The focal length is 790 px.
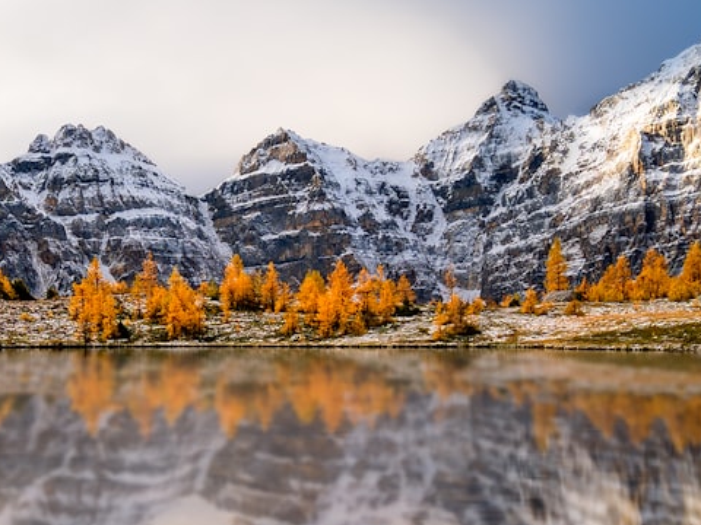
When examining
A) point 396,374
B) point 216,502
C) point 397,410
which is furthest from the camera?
point 396,374

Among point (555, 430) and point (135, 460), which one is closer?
point (135, 460)

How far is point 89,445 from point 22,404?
1190 centimetres

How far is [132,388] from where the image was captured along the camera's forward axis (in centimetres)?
4043

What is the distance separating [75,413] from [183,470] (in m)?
12.4

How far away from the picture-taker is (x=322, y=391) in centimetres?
4076

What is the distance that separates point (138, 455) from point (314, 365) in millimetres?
41568

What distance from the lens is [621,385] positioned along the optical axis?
4472 cm

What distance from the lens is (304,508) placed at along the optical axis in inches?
642

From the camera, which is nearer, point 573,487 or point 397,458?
point 573,487

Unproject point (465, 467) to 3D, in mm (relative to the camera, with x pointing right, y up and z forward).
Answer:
(2868, -5320, 20817)

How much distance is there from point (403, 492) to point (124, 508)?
6.31m

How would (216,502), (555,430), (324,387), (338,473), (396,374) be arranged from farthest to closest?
(396,374) → (324,387) → (555,430) → (338,473) → (216,502)

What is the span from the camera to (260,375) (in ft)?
169

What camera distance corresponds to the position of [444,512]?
16235mm

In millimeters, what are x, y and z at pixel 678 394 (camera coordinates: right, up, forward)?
(14854, -6366, 40086)

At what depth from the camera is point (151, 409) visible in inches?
1248

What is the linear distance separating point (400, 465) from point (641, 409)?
16.2m

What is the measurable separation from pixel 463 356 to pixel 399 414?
47.1 m

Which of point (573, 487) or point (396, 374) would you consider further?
point (396, 374)

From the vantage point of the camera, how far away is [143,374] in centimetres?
5064

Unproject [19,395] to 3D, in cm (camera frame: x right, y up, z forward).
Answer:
(-1609, -648, 3597)

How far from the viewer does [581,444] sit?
24587mm
